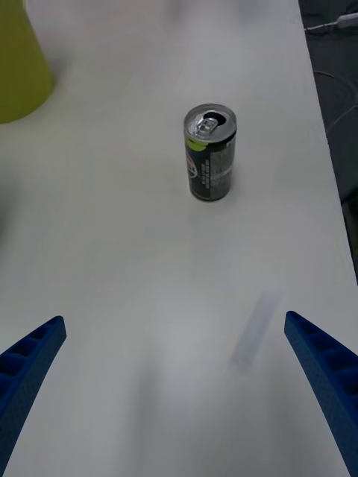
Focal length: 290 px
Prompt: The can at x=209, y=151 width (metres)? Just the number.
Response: 0.050

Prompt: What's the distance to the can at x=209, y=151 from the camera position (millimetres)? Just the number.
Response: 286

